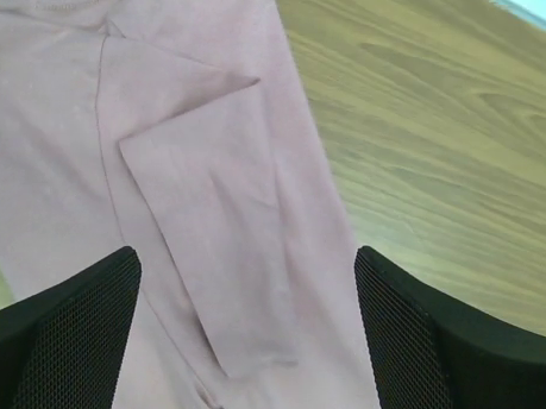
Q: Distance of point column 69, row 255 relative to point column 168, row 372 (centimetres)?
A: ~9.5 cm
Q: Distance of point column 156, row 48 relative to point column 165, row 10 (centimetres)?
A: ~2.4 cm
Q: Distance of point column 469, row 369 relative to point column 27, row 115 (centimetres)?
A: ~27.1 cm
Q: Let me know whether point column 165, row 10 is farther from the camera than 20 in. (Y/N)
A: N
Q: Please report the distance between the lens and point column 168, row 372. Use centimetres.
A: ~29.0 cm
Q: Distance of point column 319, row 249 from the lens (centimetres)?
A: ~31.4 cm
